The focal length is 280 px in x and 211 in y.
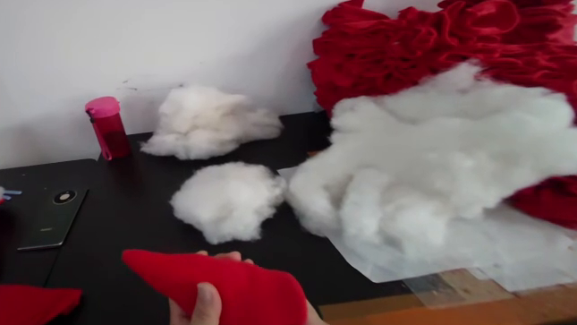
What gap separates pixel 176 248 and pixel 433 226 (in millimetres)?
347

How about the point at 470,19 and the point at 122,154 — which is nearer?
the point at 470,19

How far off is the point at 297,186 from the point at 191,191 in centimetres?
16.7

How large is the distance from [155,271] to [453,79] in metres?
0.497

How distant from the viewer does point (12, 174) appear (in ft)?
1.851

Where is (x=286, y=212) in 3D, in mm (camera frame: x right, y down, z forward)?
(-9, 98, 499)

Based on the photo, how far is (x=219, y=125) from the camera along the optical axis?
1.973 ft

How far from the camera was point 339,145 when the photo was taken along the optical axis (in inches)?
21.11

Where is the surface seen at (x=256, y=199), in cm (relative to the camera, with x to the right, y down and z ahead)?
(-4.9, 7.2, 46.3)

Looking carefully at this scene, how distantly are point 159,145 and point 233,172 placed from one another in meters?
0.204

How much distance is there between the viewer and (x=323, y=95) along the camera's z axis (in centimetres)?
72.2

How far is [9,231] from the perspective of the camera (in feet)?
1.364

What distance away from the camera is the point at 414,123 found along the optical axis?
0.503 m

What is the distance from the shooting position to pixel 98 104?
50.7 cm

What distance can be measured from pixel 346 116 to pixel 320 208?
0.719 feet

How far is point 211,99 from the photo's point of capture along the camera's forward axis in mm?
563

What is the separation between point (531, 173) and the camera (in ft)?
1.575

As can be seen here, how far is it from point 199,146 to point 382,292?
1.241 ft

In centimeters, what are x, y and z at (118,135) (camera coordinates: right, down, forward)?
(-38.2, -6.5, 58.7)
